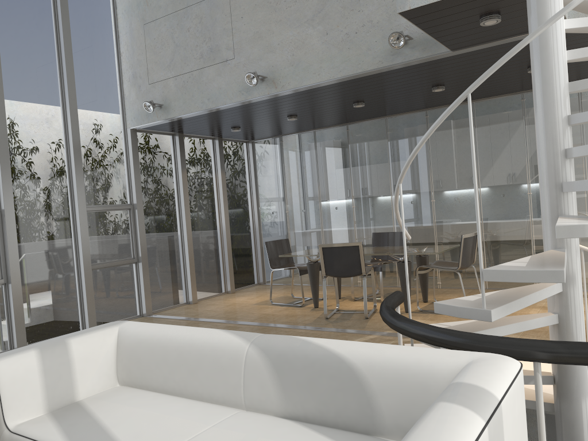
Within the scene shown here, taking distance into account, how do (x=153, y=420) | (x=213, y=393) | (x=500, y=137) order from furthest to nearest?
(x=500, y=137) → (x=213, y=393) → (x=153, y=420)

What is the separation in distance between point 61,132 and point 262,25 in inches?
114

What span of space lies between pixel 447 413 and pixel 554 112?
223 centimetres

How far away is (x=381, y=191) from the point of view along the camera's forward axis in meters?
8.12

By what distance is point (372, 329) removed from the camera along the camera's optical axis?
553 centimetres

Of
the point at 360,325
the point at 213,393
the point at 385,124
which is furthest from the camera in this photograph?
the point at 385,124

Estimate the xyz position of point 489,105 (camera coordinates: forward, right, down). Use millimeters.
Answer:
(7123, 2735, -1603)

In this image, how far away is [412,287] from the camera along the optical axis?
792cm

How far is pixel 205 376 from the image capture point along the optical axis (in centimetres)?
273

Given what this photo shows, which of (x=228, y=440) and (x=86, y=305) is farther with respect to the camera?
(x=86, y=305)

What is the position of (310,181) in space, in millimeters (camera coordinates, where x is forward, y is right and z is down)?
(8844, 294, -683)

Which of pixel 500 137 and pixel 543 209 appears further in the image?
pixel 500 137

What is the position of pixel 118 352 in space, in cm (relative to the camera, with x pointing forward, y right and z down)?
(317, -109, 82)

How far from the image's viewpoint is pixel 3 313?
5765 mm

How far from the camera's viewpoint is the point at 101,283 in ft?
22.4

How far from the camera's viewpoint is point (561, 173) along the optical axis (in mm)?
3064

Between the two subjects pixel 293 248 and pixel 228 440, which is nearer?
pixel 228 440

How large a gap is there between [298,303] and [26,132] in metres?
4.17

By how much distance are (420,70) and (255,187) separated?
4768 millimetres

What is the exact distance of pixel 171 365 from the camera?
288 centimetres

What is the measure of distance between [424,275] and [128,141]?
4501 mm

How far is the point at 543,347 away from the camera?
2.22 meters

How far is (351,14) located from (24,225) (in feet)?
14.5
